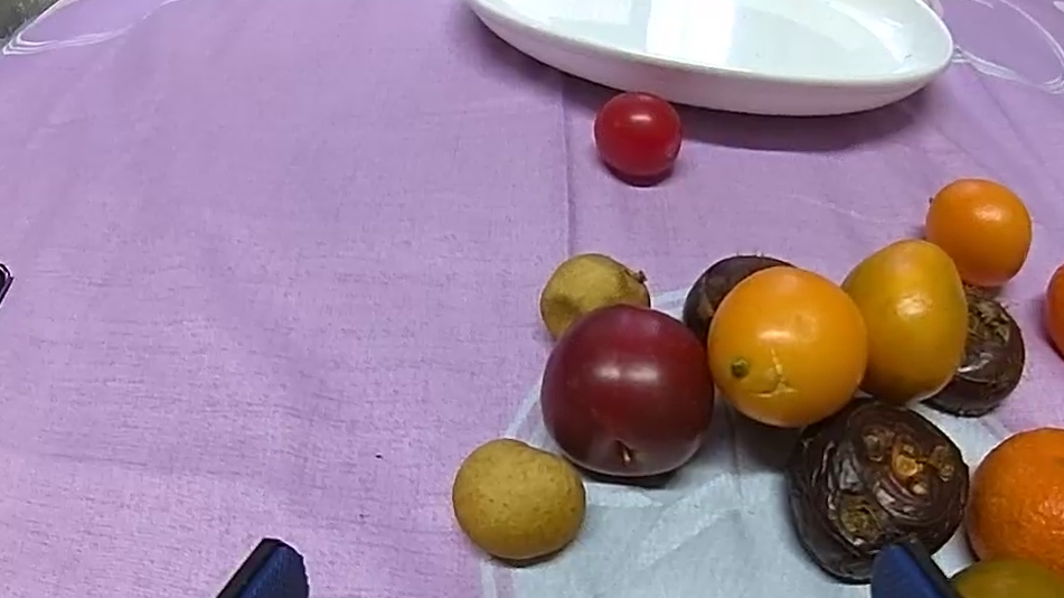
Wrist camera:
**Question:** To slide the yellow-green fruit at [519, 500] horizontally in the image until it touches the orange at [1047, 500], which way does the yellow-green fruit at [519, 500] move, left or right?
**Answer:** right

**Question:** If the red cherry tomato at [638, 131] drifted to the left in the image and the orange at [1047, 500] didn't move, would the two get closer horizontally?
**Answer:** no

